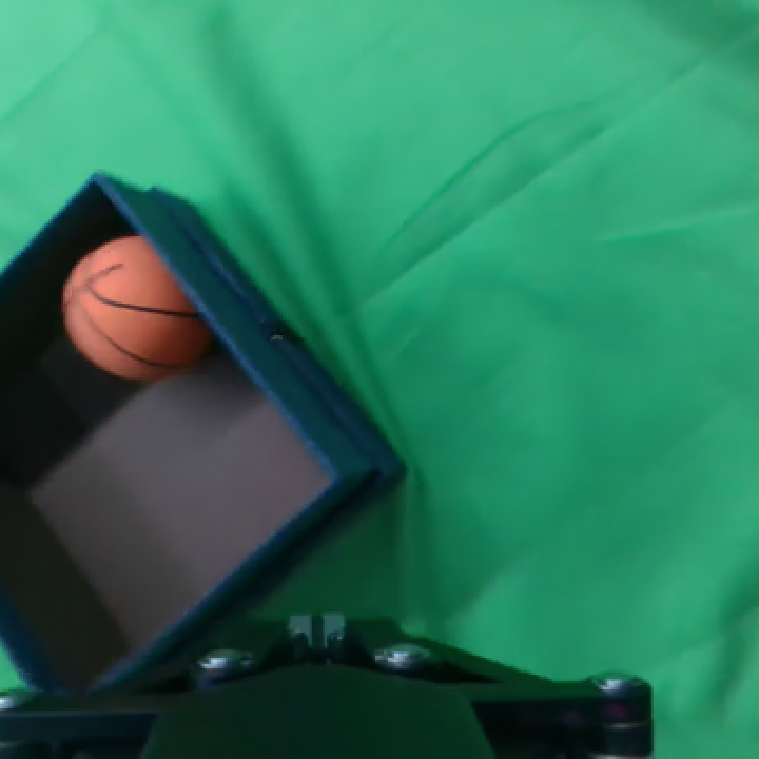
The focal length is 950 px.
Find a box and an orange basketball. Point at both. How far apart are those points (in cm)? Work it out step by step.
Box: pixel (121, 498), depth ≈ 42.9 cm
Orange basketball: pixel (140, 334), depth ≈ 36.6 cm
Gap in the image plane ≈ 7.5 cm
Depth gap = 42.9 - 36.6 = 6.3 cm
Straight-line distance = √(gap in the image plane² + depth gap²) = √(7.5² + 6.3²) = 9.8 cm
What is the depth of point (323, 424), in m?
0.352
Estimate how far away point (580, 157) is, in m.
0.372
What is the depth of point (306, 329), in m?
0.404
